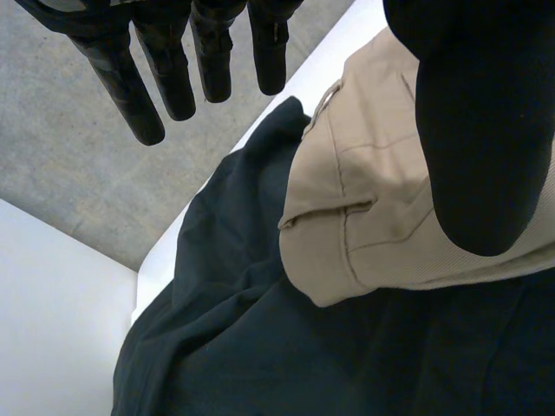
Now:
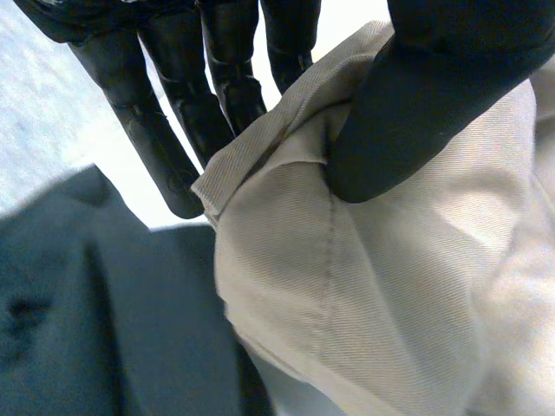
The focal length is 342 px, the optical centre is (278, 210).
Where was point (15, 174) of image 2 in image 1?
[205, 143]
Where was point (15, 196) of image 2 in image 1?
[207, 163]
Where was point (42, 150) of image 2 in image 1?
[223, 118]
